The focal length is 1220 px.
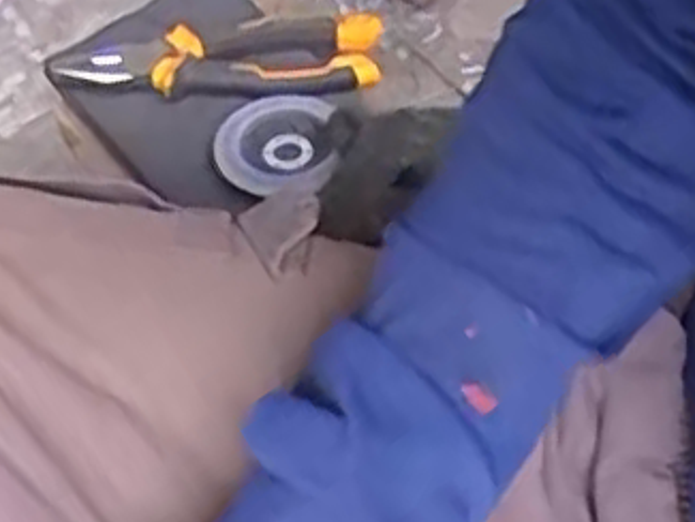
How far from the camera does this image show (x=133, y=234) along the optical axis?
47.3cm

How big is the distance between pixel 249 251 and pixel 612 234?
0.484ft

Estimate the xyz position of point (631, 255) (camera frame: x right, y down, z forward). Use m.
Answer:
(0.086, -0.001, 0.373)

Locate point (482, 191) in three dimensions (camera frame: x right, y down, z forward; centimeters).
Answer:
(4.0, -2.1, 37.1)

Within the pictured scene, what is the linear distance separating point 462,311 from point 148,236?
0.164 m

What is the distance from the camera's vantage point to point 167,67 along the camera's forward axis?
0.742m

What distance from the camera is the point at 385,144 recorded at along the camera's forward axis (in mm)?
671

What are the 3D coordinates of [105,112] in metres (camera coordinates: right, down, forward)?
(-0.146, -0.089, 0.744)

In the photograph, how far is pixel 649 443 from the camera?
1.403 feet

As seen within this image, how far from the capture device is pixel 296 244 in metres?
0.467

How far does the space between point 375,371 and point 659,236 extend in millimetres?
100

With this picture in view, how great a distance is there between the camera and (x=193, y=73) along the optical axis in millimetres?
741

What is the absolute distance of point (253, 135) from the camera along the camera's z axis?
72.2cm

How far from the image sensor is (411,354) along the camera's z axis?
0.354m

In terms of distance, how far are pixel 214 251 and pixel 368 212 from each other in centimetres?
19.5

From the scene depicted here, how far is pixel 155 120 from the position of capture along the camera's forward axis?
0.740 metres

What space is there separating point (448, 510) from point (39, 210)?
21.7 centimetres
